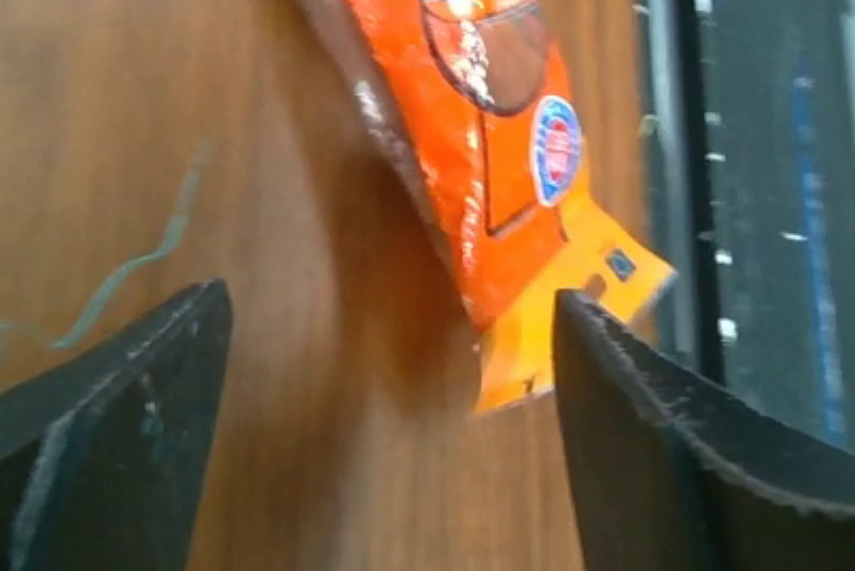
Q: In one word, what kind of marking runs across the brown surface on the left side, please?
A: Line
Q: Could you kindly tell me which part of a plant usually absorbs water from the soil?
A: The roots
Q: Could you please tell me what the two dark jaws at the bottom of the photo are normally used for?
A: Gripping and holding objects
Q: For alignment with the spot at (x=739, y=79), what lateral step should the arm take?
A: right: 0.120 m
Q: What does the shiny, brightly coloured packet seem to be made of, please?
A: Thin plastic film
Q: What's the forward offset of the spot at (x=739, y=79) from the fingertips along the tool axis?
A: 0.142 m
